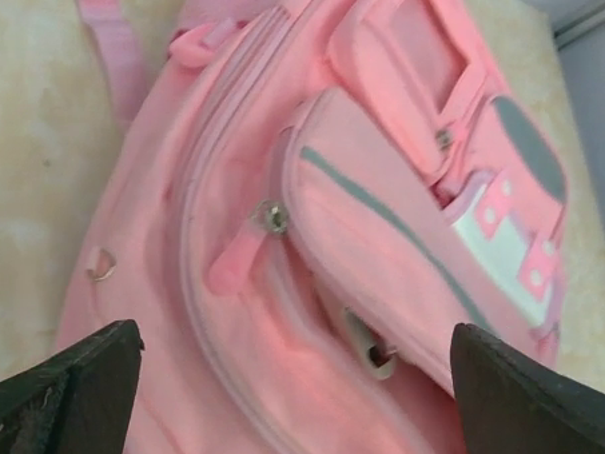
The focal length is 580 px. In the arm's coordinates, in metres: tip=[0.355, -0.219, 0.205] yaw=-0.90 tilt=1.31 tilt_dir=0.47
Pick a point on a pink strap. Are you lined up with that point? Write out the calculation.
Pink strap: pixel (110, 24)
Going straight down, the gripper lands at: (75, 413)
Gap right in the picture: about -0.015 m (as if seen from straight overhead; perspective puts the point's pixel right of the landing spot)
Gap up in the picture: about 0.237 m
Picture right, in the arm's axes = (cos(yaw), sin(yaw)) = (cos(-0.90), sin(-0.90)) = (0.622, -0.783)
Picture up, in the arm's axes = (-sin(yaw), cos(yaw)) = (0.783, 0.622)
Move = gap right * picture right + gap up * picture up = -0.015 * (0.622, -0.783) + 0.237 * (0.783, 0.622) = (0.176, 0.159) m
New position = tip + move = (0.355, -0.219) + (0.176, 0.159) = (0.531, -0.060) m
Length of the move = sqrt(0.176^2 + 0.159^2) = 0.237 m
Lined up (within 0.02 m)? 0.237 >= 0.02, so no
